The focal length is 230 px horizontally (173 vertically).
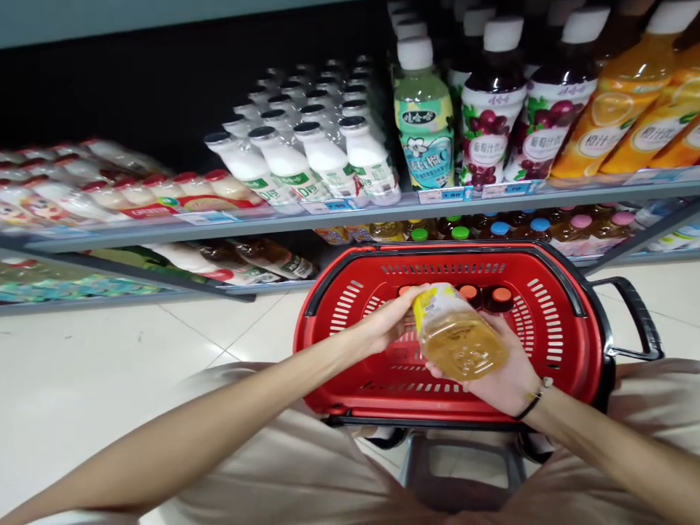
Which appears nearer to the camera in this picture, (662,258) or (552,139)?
(552,139)

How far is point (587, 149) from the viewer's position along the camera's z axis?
0.203 m

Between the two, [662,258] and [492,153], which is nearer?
[492,153]

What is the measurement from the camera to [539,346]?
1.273ft

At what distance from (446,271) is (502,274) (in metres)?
0.136

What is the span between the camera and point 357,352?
28.6 cm

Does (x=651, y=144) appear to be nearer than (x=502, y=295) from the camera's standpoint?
Yes

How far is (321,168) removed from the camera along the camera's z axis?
1.037 ft

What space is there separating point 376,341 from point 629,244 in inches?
27.03

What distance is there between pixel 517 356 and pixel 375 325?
0.166m

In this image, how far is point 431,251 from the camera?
0.450 metres

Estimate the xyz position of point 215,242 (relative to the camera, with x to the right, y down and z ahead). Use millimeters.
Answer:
(-286, -63, 674)

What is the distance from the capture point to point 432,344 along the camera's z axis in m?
0.211

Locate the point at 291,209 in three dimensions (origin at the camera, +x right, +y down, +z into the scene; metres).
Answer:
(-0.082, -0.108, 0.410)

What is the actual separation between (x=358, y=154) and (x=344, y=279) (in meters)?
0.318

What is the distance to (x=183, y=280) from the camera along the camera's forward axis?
89.4 cm

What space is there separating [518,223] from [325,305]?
507mm

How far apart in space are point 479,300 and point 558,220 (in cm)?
33.1

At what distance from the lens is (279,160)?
12.69 inches

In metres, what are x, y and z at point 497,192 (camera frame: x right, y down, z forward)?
(0.208, -0.136, 0.288)

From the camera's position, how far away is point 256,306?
1001 mm
